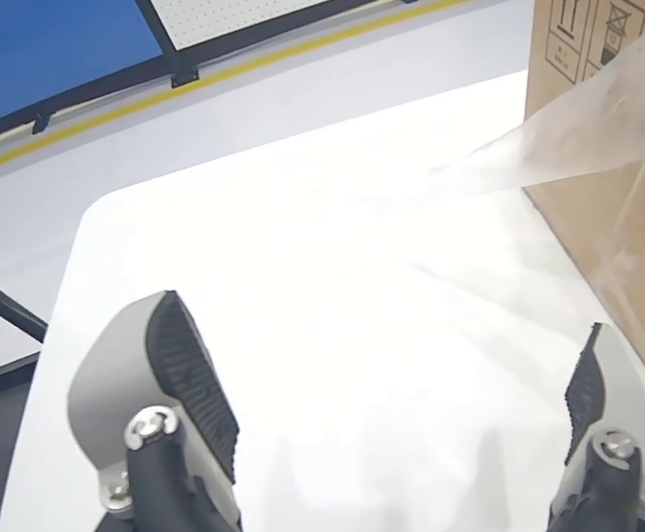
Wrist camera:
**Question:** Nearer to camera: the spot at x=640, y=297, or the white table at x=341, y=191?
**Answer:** the spot at x=640, y=297

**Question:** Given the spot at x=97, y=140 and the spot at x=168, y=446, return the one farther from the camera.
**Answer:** the spot at x=97, y=140

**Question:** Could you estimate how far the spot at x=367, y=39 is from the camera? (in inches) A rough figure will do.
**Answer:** 80 inches

